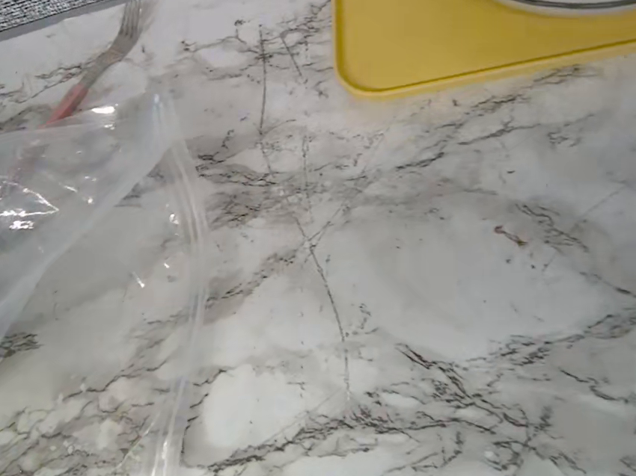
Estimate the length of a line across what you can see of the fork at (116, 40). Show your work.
True span ≈ 13.3 cm
Edge pixels: (70, 114), (142, 0)
Span in the image = √((142 − 70)² + (114 − 0)²) = 135 px
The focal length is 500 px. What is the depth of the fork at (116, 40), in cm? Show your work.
Distance = focal length × true span ÷ span in the image = 500 × 13.3 ÷ 135 = 49.3 cm
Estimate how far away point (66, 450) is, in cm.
32.9
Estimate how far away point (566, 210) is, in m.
0.284
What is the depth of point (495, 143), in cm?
31.4
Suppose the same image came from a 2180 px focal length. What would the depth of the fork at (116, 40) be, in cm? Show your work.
Distance = focal length × true span ÷ span in the image = 2180 × 13.3 ÷ 135 = 214.8 cm
